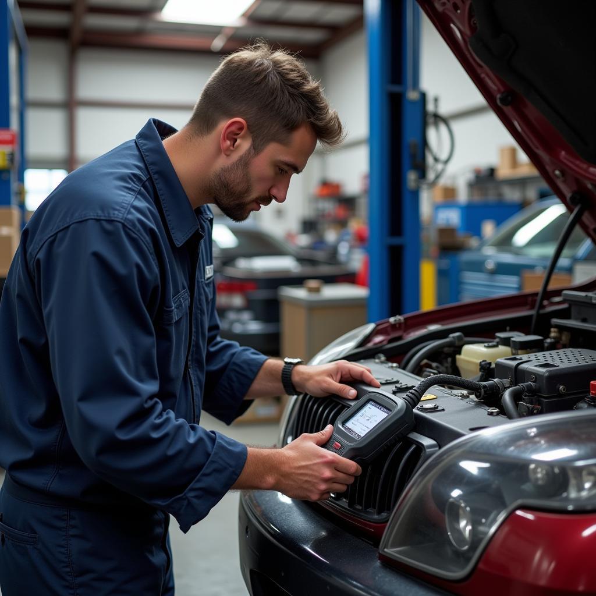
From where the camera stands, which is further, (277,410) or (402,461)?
(277,410)

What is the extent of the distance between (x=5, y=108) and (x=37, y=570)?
358cm

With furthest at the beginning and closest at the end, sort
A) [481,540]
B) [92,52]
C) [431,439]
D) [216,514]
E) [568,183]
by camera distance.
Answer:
[92,52], [216,514], [568,183], [431,439], [481,540]

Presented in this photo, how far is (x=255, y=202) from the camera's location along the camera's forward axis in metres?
1.41

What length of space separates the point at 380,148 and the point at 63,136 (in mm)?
11946

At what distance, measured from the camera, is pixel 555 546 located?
3.14 ft

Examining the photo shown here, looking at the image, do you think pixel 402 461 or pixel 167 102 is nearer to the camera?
pixel 402 461

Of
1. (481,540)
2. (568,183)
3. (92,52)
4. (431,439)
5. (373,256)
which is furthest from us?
(92,52)

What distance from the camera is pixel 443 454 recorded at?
1135 millimetres

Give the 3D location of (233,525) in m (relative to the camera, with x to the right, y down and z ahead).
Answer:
(-0.26, 0.92, 2.88)

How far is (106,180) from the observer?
1224 millimetres

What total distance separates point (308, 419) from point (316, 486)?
1.34 feet

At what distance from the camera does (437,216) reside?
375 inches

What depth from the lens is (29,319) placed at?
1258 mm

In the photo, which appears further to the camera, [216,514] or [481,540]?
[216,514]

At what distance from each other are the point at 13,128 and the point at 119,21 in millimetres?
9111

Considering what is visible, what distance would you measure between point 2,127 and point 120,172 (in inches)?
133

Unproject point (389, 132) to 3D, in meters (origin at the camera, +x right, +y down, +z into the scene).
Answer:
(0.50, -0.90, 3.88)

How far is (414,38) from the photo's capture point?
3789mm

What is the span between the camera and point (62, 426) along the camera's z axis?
1269 millimetres

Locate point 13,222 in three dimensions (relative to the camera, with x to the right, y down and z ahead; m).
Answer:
(-1.55, -0.41, 3.89)

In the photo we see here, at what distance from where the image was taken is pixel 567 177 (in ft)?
6.12

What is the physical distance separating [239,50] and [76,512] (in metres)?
0.95
